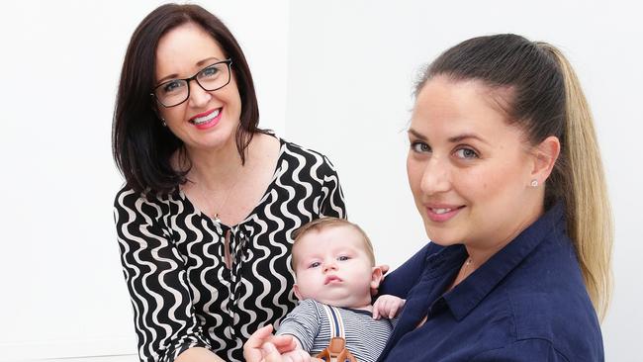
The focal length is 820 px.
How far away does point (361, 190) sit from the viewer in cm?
459

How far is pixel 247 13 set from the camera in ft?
18.1

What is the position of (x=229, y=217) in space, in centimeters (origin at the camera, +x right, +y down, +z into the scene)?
(-28, 11, 247)

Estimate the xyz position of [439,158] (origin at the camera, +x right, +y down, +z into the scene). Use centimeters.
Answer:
(22, -4, 152)

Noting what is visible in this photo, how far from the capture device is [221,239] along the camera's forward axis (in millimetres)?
2441

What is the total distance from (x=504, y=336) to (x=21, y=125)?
4.09m

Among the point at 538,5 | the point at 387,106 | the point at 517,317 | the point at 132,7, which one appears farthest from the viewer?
the point at 132,7

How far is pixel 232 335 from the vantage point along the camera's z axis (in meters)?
2.45

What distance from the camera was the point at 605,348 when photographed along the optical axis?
2.76 meters

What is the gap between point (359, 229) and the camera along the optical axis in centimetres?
232

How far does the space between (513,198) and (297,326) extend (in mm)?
718

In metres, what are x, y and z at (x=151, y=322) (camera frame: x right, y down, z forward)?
(-0.49, 0.41, 2.36)

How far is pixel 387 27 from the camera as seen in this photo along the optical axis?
4262 mm

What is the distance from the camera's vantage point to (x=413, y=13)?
3.99 meters

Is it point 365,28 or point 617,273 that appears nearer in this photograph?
point 617,273

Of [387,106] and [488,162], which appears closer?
[488,162]

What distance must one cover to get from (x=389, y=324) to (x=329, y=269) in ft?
0.71

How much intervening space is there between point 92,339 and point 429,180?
409 cm

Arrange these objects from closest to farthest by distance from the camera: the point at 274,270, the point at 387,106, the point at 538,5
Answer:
1. the point at 274,270
2. the point at 538,5
3. the point at 387,106

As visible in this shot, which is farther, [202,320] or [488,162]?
[202,320]

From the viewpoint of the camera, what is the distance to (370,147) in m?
4.46

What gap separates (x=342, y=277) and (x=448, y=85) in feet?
2.64

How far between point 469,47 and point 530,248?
1.34 ft
